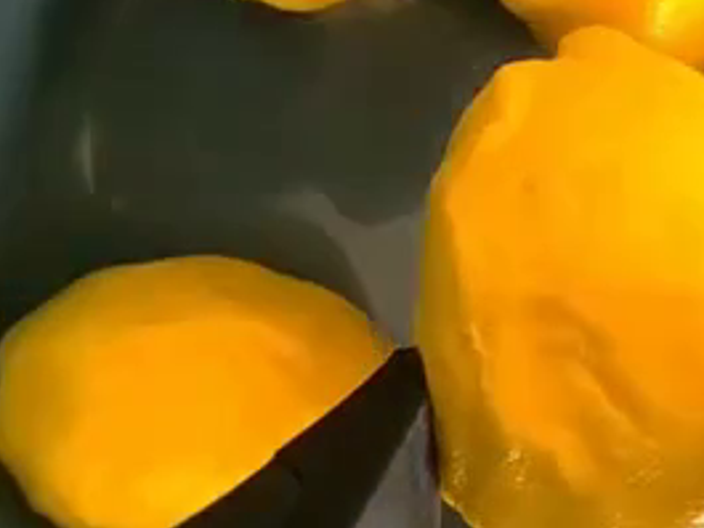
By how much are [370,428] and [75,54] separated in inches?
4.11

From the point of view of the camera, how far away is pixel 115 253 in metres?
0.167

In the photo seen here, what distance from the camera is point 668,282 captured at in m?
0.085

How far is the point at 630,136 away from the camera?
9.1 cm

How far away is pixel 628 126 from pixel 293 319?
6.8 centimetres

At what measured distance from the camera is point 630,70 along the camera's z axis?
3.81 inches

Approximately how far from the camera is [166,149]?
0.163m

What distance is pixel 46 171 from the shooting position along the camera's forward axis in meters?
0.163

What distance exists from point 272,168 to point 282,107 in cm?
1.2

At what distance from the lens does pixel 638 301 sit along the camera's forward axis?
3.37 inches

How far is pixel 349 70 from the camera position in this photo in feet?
0.527

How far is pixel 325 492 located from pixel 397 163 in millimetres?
104

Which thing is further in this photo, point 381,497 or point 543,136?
point 543,136

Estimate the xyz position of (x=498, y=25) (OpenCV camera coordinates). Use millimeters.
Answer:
(28, -45, 159)

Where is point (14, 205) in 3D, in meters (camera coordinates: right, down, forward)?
(-0.059, -0.010, 0.164)

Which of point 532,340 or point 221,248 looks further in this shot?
point 221,248

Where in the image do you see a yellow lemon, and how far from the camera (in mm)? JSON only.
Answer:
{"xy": [612, 311], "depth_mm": 86}
